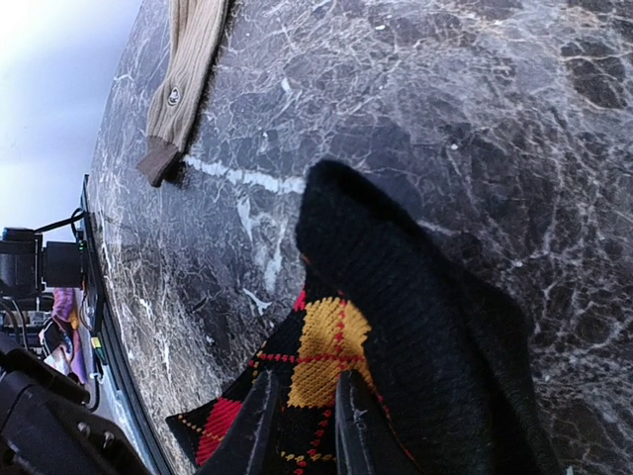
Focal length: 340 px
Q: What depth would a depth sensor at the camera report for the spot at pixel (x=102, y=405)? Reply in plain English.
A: The range from the camera to the spot at pixel (x=102, y=405) is 36.3 cm.
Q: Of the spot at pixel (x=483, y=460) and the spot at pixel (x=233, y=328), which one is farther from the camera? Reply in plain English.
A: Of the spot at pixel (x=233, y=328) and the spot at pixel (x=483, y=460), the one sitting further away is the spot at pixel (x=233, y=328).
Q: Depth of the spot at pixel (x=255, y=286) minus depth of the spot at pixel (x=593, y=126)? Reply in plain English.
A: Behind the spot at pixel (x=593, y=126), at a greater camera distance, sits the spot at pixel (x=255, y=286), by 8.0 cm.
